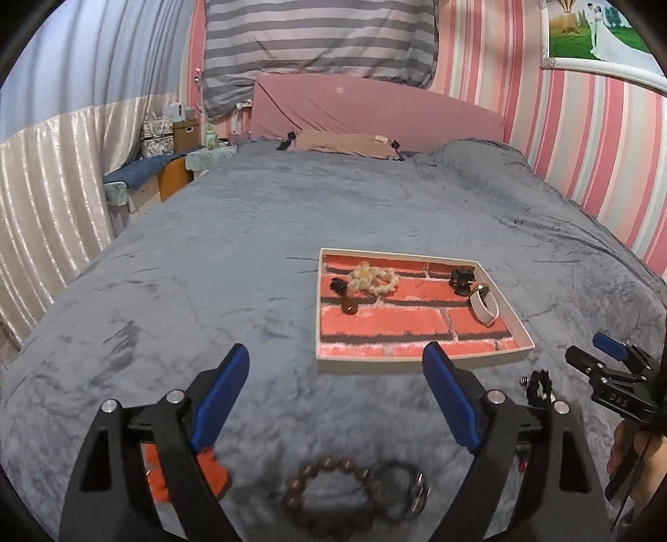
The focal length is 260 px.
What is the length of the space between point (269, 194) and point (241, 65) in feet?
4.98

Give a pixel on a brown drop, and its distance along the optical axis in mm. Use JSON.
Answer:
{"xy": [346, 302], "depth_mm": 397}

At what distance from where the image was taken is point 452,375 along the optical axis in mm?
86

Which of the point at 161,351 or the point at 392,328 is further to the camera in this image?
the point at 392,328

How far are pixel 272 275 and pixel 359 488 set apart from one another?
35.6cm

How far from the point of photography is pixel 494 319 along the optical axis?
0.36 m

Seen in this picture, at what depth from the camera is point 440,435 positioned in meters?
0.23

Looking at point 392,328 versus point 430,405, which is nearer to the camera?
point 430,405

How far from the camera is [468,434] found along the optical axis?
0.06 m

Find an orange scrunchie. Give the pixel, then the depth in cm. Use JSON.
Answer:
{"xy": [208, 469], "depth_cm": 15.8}

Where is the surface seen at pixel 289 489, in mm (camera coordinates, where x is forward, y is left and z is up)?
(170, 41, -197)

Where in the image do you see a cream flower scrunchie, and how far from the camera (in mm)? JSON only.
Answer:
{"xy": [371, 279], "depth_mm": 418}

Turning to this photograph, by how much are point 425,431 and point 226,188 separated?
86.9 cm

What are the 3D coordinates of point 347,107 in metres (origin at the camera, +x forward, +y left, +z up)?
(1.567, -0.091, 1.190)

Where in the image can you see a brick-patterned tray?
(421, 360)

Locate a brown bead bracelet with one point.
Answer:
(329, 486)

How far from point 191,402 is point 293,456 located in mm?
197

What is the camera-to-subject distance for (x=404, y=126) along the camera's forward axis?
160.7cm

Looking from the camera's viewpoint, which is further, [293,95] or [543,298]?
[293,95]

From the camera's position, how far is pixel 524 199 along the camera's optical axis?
2.621ft

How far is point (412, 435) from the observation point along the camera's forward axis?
23.0 centimetres

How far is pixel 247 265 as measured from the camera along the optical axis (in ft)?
1.50

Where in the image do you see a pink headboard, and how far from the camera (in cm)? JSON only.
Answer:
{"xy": [374, 113], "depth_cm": 157.8}
